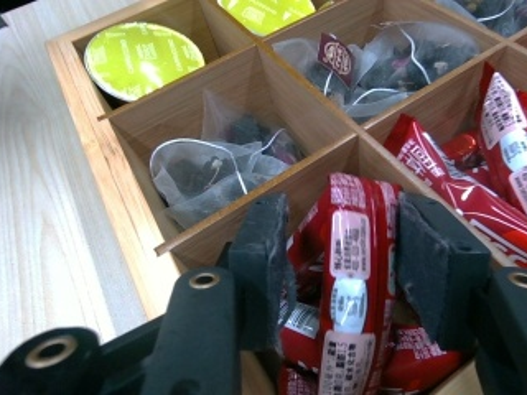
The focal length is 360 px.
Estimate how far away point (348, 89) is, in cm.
14.9
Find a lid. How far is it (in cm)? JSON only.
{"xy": [140, 55], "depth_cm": 17.1}
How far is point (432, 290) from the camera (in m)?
0.070
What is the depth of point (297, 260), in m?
0.096
